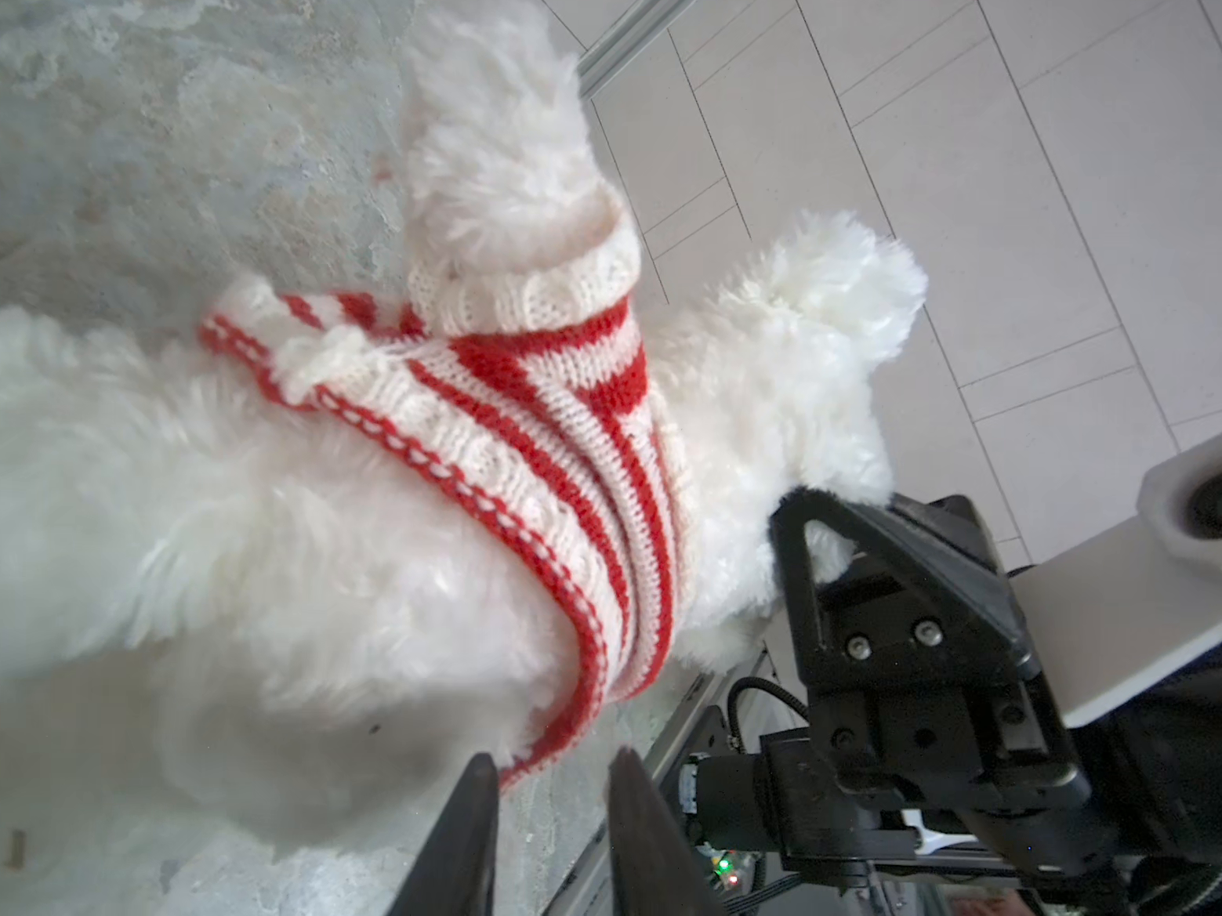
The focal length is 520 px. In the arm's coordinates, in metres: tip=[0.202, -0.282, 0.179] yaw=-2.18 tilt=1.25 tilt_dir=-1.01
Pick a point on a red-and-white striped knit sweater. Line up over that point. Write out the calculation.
Red-and-white striped knit sweater: at (523, 418)
Where the gripper would land: (174, 824)
Error right in the image ≈ -0.028 m, ignoring height (the point only appears right of the landing spot because of the viewpoint)
Error up in the image ≈ 0.050 m
Image right, in the arm's axes = (cos(yaw), sin(yaw)) = (cos(-2.18), sin(-2.18)) = (-0.572, -0.820)
Image up, in the arm's axes = (-sin(yaw), cos(yaw)) = (0.820, -0.572)
Move = error right * image right + error up * image up = -0.028 * (-0.572, -0.820) + 0.050 * (0.820, -0.572) = (0.057, -0.006) m
New position = tip + move = (0.202, -0.282) + (0.057, -0.006) = (0.259, -0.288) m
Distance to move = sqrt(0.057^2 + (-0.006)^2) = 0.057 m
Lined up already (within 0.02 m)? 0.057 >= 0.02, so no
